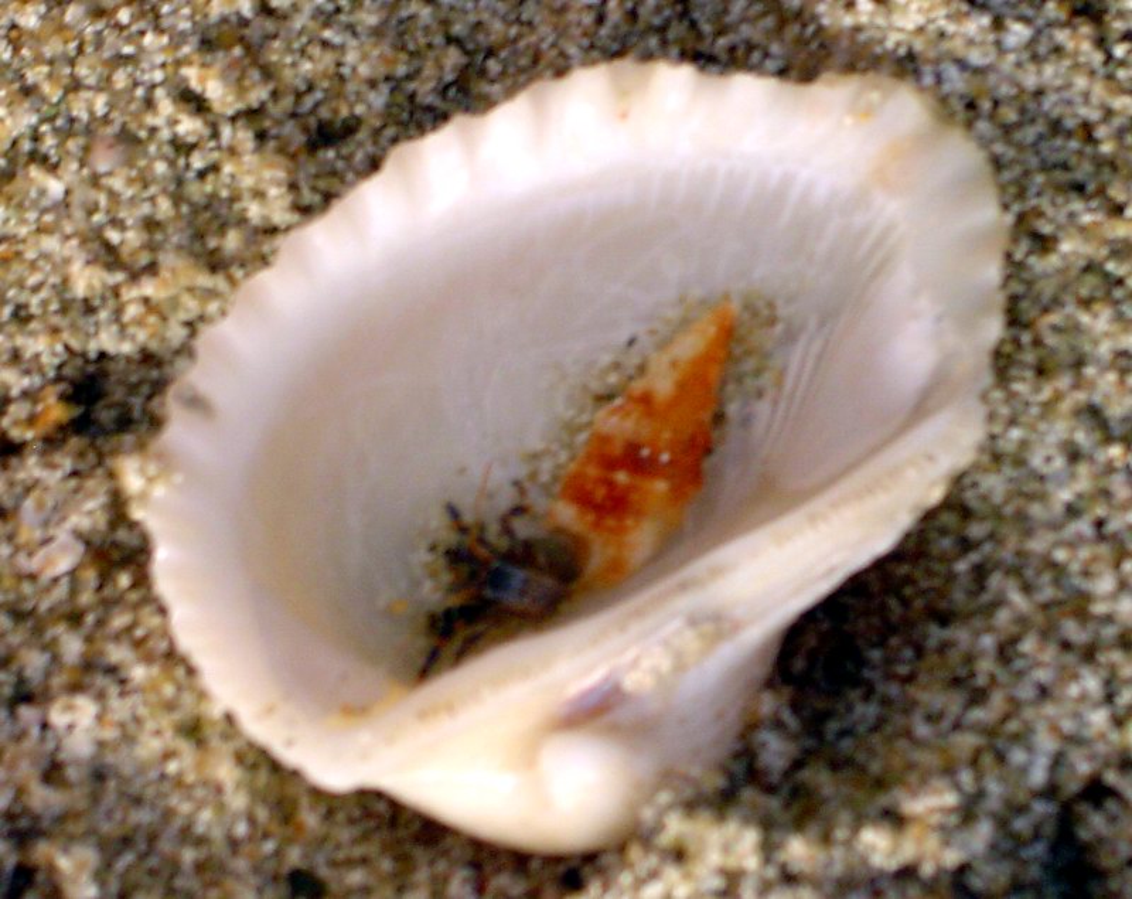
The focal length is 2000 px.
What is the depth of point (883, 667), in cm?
8.1
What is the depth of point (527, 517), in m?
0.085
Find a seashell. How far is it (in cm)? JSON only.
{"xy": [491, 381], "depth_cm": 8.6}
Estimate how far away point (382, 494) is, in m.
0.084
